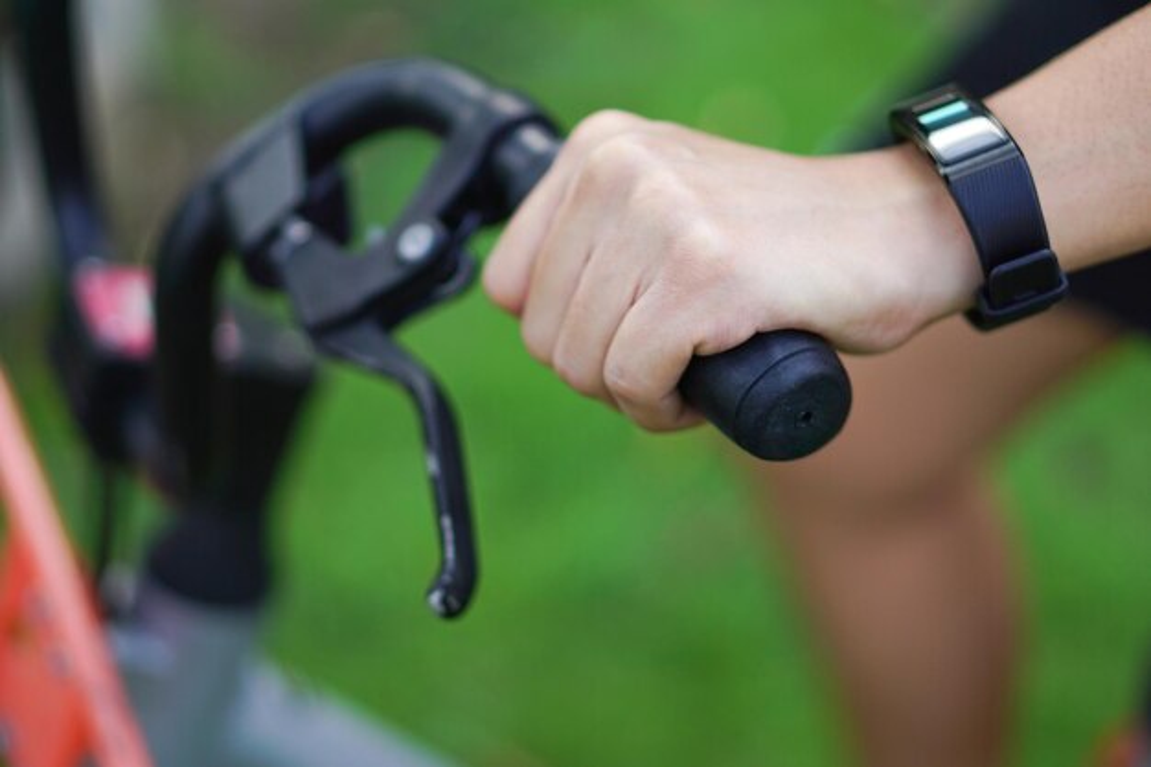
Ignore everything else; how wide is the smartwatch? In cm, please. 1.9
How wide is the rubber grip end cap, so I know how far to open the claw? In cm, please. 3.0
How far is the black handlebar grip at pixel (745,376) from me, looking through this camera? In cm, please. 60.7
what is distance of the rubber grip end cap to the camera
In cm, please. 60.3
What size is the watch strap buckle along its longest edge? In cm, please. 2.6
